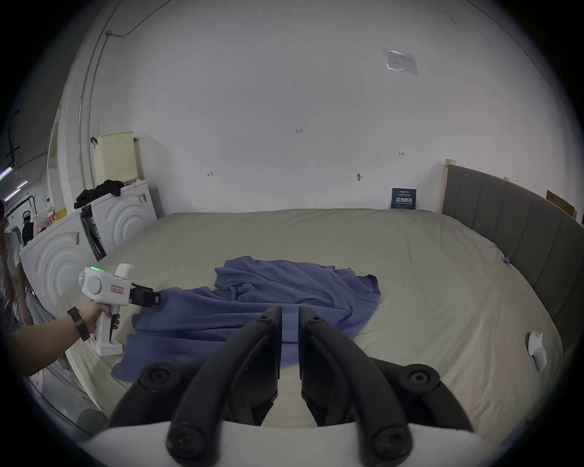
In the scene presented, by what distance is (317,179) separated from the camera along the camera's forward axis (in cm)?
99.1

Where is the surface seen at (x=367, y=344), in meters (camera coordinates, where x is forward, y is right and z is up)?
(0.264, 0.141, -0.207)

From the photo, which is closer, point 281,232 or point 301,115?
point 281,232

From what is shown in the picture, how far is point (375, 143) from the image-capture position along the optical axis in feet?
2.74

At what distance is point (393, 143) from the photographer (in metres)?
0.81

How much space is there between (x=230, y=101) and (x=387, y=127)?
3.158ft

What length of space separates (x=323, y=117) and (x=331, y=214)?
22.16 inches

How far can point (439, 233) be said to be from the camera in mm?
574

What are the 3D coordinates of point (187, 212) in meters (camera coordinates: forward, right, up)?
(1.197, -0.826, 0.165)

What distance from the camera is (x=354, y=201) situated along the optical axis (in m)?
1.01

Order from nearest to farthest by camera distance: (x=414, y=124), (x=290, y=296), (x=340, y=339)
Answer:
(x=340, y=339) < (x=290, y=296) < (x=414, y=124)

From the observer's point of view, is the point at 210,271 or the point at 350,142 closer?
the point at 210,271

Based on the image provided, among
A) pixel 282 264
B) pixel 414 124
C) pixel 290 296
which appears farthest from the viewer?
pixel 414 124

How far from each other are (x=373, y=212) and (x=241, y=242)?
707 millimetres

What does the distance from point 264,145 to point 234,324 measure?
0.97 m

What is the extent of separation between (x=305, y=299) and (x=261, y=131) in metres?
0.96

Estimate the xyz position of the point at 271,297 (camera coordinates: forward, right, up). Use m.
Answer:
(0.374, -0.047, -0.143)

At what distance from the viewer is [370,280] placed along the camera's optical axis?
392mm

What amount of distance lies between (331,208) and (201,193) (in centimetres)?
94.0

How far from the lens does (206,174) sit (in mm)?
1085

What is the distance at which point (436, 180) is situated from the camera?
2.741ft

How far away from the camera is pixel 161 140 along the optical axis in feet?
3.30

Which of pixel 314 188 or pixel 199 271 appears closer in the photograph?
pixel 199 271
